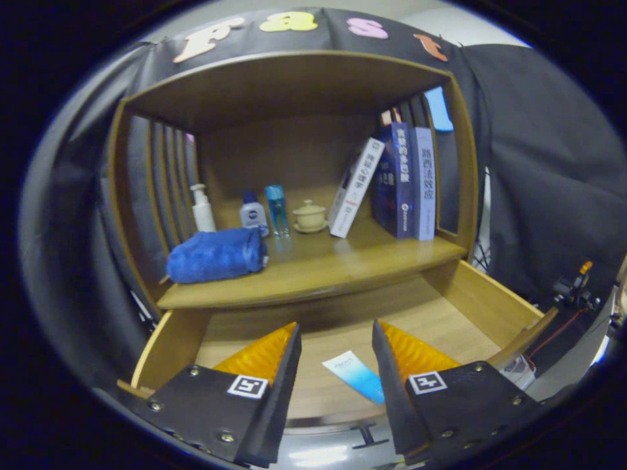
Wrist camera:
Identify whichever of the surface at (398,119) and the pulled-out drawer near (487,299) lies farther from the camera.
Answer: surface at (398,119)
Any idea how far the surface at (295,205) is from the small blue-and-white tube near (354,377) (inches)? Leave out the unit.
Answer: 19.2
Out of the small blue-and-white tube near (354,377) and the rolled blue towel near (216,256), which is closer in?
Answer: small blue-and-white tube
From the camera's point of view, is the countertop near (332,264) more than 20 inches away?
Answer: Nope
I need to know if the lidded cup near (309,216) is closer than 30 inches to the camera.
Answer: Yep
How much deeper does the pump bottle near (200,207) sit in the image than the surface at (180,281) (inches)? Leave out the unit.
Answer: 5.9
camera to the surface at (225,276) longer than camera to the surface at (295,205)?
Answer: Nope
